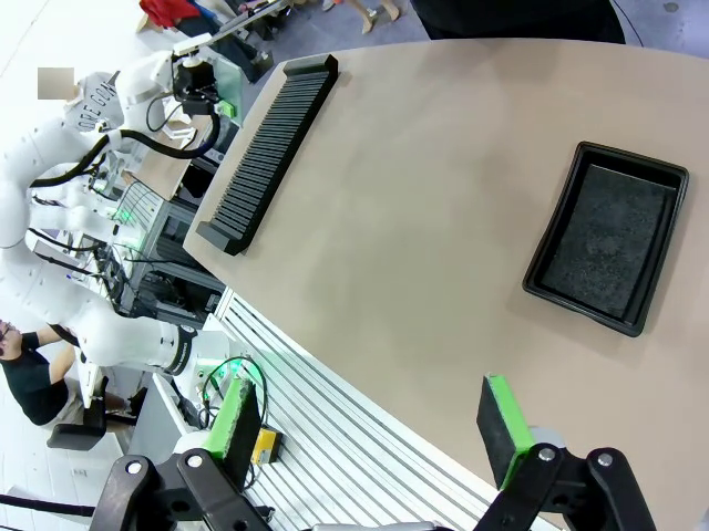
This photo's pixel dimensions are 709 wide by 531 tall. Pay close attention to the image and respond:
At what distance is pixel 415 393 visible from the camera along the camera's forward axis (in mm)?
472

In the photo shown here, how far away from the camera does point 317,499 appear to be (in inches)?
27.04

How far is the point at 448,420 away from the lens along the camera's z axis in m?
0.43

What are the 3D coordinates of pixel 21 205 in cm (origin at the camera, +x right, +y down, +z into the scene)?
(-62.7, -12.7, 55.5)

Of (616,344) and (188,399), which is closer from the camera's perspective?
(616,344)

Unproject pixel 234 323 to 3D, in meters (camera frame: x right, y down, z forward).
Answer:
(-0.327, 0.136, 1.036)

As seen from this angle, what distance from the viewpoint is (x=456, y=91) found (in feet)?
1.90

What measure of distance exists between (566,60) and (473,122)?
0.17 metres

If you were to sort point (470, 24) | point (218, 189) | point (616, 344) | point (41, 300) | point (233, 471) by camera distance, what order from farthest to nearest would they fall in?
point (218, 189)
point (41, 300)
point (470, 24)
point (616, 344)
point (233, 471)

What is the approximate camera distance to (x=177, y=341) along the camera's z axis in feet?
2.93

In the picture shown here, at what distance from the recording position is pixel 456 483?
54.3cm

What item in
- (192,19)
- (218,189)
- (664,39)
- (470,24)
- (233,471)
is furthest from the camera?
(192,19)

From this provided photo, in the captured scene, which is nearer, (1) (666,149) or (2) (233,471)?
(2) (233,471)

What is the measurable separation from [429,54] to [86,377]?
7.265 ft

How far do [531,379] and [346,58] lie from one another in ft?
2.51

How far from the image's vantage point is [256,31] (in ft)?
11.18

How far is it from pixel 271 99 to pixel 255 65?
2.73m

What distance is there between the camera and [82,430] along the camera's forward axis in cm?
205.1

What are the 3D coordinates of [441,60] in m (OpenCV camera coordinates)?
(0.149, -0.372, 0.621)

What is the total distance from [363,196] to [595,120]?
0.37 m

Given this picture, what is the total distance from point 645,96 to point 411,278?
15.79 inches

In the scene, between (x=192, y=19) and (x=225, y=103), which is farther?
(x=192, y=19)

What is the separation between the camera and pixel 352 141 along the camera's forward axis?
0.70m
